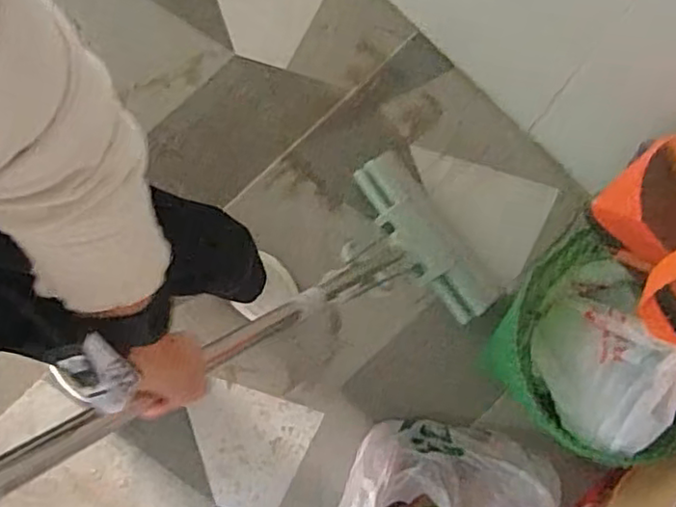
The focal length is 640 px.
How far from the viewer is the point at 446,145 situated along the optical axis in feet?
4.235

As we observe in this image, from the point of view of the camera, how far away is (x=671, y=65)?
112.6 cm

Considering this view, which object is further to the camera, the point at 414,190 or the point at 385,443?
the point at 414,190

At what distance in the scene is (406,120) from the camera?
129.0cm

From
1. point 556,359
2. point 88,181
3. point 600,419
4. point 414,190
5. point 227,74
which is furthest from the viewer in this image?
point 227,74

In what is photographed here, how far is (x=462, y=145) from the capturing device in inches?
50.95

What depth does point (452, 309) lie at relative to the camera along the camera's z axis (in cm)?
115.2

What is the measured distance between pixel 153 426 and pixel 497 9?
3.301 feet

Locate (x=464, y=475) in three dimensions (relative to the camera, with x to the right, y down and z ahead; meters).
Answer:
(0.205, 0.364, 1.018)

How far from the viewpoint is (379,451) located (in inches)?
40.43

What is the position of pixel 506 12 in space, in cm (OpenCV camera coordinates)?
(30.7, -43.9, 123.5)

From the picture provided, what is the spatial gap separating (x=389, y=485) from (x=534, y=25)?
0.860m

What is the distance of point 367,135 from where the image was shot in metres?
1.285

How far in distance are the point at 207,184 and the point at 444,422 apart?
25.15 inches

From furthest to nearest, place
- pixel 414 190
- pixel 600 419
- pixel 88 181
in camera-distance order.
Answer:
pixel 414 190, pixel 600 419, pixel 88 181

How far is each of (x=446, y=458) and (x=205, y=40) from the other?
0.945 meters

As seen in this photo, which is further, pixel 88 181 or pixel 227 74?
pixel 227 74

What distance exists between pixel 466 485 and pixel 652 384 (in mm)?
321

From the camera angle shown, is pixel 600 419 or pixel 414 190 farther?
pixel 414 190

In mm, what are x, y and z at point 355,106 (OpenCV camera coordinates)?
(31, -287, 1298)

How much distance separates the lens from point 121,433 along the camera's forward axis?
114.9 centimetres

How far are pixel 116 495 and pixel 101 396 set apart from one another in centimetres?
84.7

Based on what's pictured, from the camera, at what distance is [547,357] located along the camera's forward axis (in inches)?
42.13
